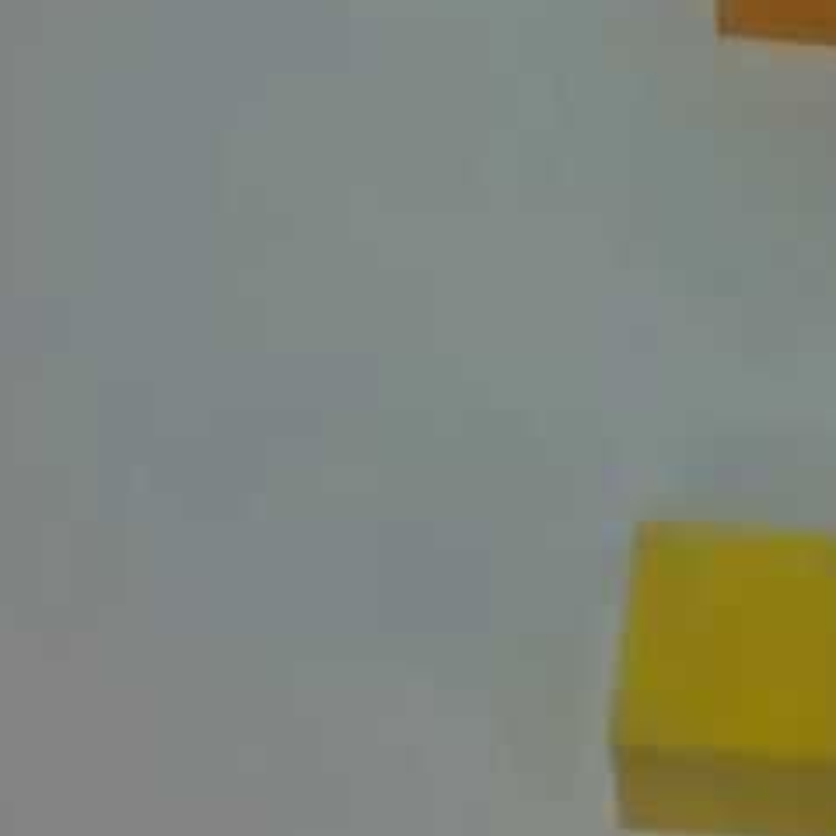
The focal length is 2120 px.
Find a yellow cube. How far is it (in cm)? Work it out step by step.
Pixel: (736, 729)
Edges: (731, 833), (755, 530)
Apparent span = √((755 − 731)² + (833 − 530)²) = 304 px
Actual span ≈ 4.8 cm
Distance from the camera = focal length × actual span / apparent span = 2120 × 4.8 / 304 = 33.5 cm
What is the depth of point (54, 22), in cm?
45.4
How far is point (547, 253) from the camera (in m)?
0.418
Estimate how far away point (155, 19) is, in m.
0.454
